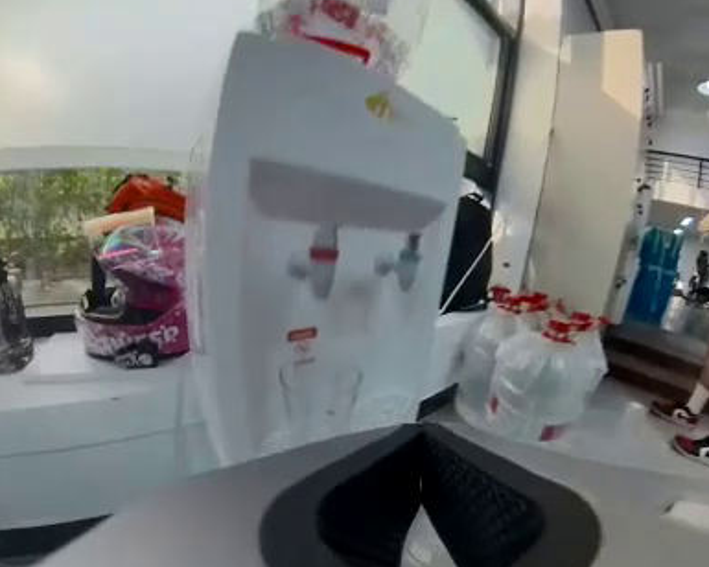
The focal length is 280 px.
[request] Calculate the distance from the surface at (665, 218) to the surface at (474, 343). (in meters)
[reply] 6.616m
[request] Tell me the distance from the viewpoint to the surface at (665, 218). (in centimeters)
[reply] 343.3cm
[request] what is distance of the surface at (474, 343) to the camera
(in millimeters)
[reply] 948mm
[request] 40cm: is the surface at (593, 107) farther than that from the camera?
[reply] yes
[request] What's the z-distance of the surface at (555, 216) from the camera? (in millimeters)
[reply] 1033mm
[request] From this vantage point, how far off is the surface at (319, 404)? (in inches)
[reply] 13.3in
